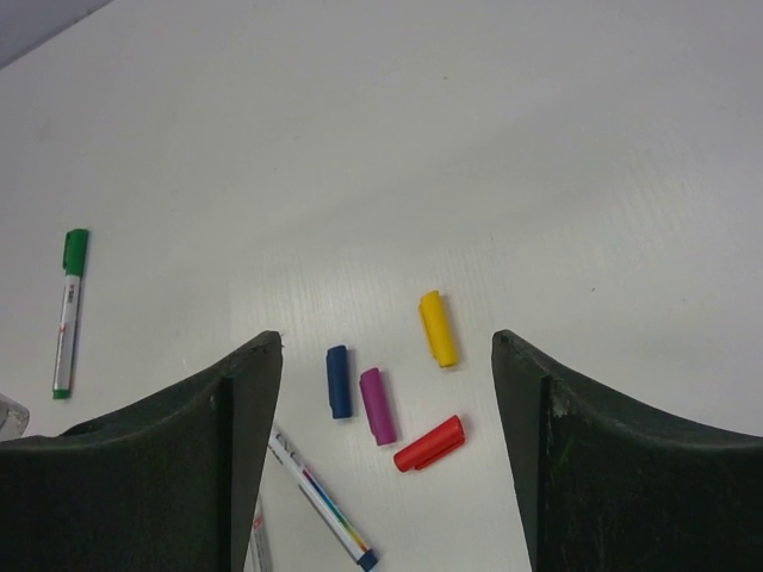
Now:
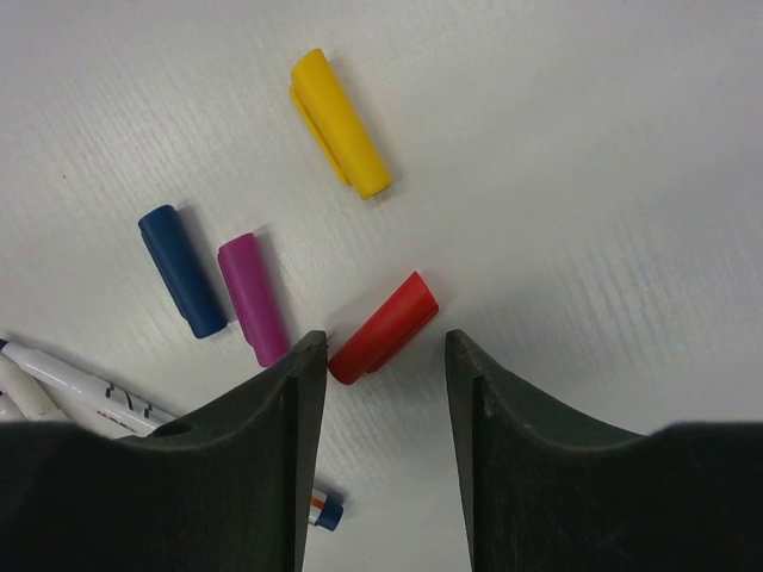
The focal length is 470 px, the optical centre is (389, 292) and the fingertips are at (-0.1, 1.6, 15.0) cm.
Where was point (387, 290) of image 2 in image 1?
[440, 422]
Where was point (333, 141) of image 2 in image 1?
[432, 334]
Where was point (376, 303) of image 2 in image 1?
[432, 428]
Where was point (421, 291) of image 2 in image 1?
[456, 427]
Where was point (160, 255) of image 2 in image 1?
[331, 369]
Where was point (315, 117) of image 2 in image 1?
[426, 321]
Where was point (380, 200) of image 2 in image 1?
[450, 371]
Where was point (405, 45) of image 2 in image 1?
[481, 297]
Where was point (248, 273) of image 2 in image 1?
[372, 390]
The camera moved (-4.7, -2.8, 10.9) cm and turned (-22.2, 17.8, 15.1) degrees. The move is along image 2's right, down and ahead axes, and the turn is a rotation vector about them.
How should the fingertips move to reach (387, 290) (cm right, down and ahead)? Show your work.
Same point in image 1: (440, 422)
Lens distortion: small
Without the rotation = (440, 422) rotated by (22.2, -17.8, -15.1) degrees = (301, 239)
Parallax in x = 301 - 387 = -86 px
Pixels from centre = 301 - 389 = -88 px
Depth = (focal length · move right - pixels from centre · move ahead) / parallax = (470 · (-4.7) - (-88) · 10.9) / (-86) = (-2209 - (-959.2)) / (-86) = -1249.8 / (-86) = 14.5 cm
Right of the camera = (x - centre x) · depth / focal length = (387 - 389) · 14.5 / 470 = -0.1 cm
Down from the camera = (y - centre y) · depth / focal length = (290 - 292) · 14.5 / 470 = -0.1 cm
From the fingertips = (right, down, depth) - fingertips = (-0.1, -0.1, 14.5) - (-0.1, 1.6, 15.0) = (0.0, -1.7, -0.5) cm
Would closing now pinch that exact spot? maybe
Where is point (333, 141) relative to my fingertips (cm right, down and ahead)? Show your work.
Same point in image 1: (432, 334)
Lens distortion: small
Without the rotation = (432, 334) rotated by (22.2, -17.8, -15.1) degrees = (267, 154)
Parallax in x = 267 - 333 = -66 px
Pixels from centre = 267 - 389 = -122 px
Depth = (focal length · move right - pixels from centre · move ahead) / parallax = (470 · (-4.7) - (-122) · 10.9) / (-66) = (-2209 - (-1329.8)) / (-66) = -879.2 / (-66) = 13.3 cm
Right of the camera = (x - centre x) · depth / focal length = (333 - 389) · 13.3 / 470 = -1.6 cm
Down from the camera = (y - centre y) · depth / focal length = (141 - 292) · 13.3 / 470 = -4.3 cm
From the fingertips = (right, down, depth) - fingertips = (-1.6, -4.3, 13.3) - (-0.1, 1.6, 15.0) = (-1.5, -5.9, -1.7) cm
Would closing now pinch that exact spot? no
